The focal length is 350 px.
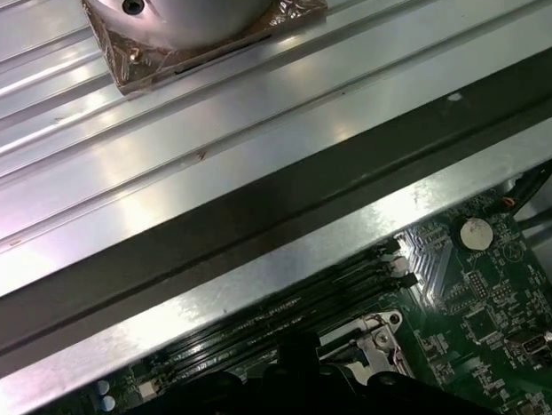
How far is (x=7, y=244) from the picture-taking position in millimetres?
228

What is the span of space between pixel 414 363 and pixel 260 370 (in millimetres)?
89

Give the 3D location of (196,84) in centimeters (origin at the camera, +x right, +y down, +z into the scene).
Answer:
(-5.7, -8.8, 25.3)

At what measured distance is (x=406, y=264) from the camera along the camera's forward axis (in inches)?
7.59

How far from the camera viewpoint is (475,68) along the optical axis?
25.8cm

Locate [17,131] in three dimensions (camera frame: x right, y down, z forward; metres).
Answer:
(-0.181, -0.053, 0.244)

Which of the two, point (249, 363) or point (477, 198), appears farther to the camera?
point (477, 198)

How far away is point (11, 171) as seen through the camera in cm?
23.7

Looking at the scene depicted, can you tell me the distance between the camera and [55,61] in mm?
255

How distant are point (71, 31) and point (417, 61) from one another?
257 millimetres

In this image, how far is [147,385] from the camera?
178 mm

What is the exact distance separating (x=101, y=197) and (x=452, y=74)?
26.6cm

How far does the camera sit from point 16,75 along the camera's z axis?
253 mm

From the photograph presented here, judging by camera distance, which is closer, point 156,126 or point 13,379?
point 13,379

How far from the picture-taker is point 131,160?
24.4 cm

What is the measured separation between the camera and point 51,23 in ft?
0.85

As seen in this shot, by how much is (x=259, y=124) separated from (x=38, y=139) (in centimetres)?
15.5

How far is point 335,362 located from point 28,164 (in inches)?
9.39

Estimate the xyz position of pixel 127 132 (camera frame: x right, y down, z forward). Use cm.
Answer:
(-10.5, -5.2, 24.7)

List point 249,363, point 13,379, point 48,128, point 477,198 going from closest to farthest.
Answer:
point 13,379, point 249,363, point 477,198, point 48,128

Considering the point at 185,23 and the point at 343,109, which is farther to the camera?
the point at 343,109

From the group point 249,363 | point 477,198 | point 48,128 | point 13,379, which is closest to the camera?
point 13,379

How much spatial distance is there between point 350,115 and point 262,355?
0.17 meters
